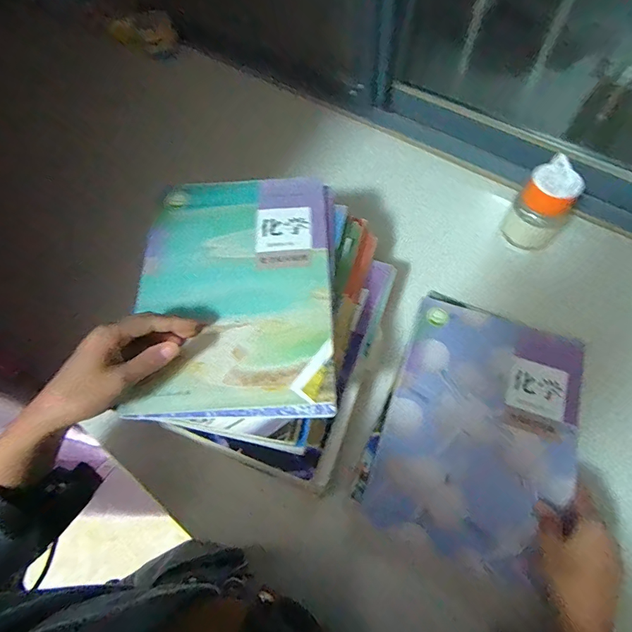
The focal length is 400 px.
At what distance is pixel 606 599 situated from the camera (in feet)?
1.10

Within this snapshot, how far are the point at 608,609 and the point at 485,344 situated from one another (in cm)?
27.8

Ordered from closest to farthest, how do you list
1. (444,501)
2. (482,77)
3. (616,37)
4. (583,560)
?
(583,560), (444,501), (616,37), (482,77)

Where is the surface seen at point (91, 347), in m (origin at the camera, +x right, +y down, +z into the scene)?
(-0.195, 0.027, 0.345)

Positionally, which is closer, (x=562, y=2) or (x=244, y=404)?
(x=244, y=404)

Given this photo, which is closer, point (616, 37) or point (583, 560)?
point (583, 560)

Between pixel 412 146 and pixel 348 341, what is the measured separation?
0.41 m

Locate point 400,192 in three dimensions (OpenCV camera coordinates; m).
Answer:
(0.157, -0.228, 0.731)

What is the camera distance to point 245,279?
1.467 ft

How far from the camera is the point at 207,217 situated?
0.49 m

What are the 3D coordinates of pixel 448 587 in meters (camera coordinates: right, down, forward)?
(0.141, 0.290, 0.424)

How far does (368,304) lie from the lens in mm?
515

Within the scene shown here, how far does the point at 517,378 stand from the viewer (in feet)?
1.63

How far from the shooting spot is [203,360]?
40.4 centimetres

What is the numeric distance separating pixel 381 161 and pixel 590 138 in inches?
13.15

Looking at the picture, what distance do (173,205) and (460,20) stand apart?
21.21 inches

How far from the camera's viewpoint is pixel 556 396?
479 millimetres

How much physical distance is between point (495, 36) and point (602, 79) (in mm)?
173

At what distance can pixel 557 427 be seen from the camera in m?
0.46

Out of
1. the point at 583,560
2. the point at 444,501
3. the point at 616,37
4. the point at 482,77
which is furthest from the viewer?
the point at 482,77

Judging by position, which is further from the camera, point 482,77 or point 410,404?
point 482,77

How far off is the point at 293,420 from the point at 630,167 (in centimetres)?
66.0

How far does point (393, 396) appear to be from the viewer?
497 mm
